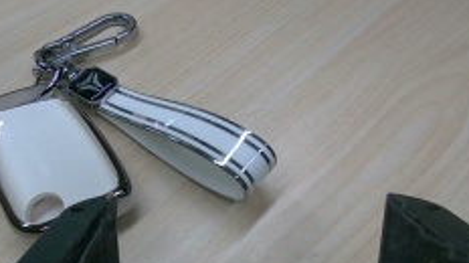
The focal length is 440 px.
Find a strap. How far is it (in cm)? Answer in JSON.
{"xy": [186, 136], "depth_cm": 14.9}
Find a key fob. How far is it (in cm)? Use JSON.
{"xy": [45, 156], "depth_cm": 15.0}
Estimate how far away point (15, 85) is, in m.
0.186
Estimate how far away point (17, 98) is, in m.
0.165
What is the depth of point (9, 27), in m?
0.205
